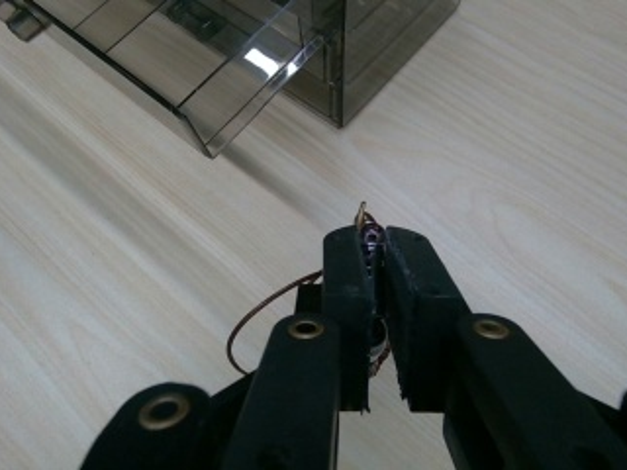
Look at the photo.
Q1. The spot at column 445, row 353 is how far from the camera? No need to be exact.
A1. approximately 8 centimeters

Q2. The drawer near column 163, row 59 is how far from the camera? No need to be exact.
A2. approximately 28 centimeters

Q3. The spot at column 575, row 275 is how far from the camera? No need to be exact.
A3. approximately 22 centimeters

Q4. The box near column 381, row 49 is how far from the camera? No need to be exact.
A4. approximately 23 centimeters

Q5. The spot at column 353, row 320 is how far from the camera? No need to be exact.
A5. approximately 8 centimeters

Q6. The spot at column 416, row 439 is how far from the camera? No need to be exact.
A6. approximately 19 centimeters

